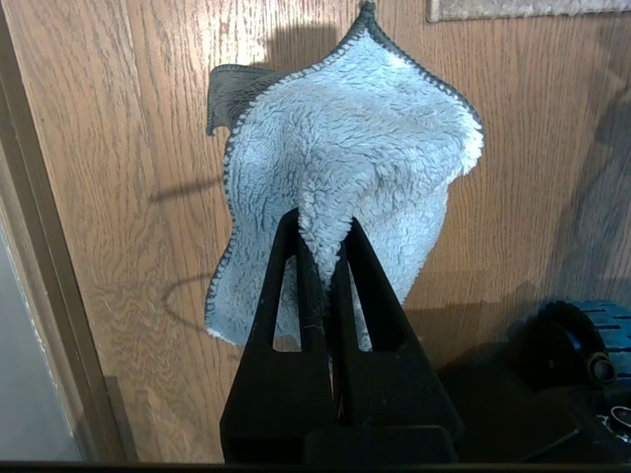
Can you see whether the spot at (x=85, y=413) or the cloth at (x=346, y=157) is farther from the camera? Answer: The spot at (x=85, y=413)
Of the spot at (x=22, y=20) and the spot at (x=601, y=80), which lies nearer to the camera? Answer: The spot at (x=22, y=20)
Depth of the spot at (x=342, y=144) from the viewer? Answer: 5.2 inches
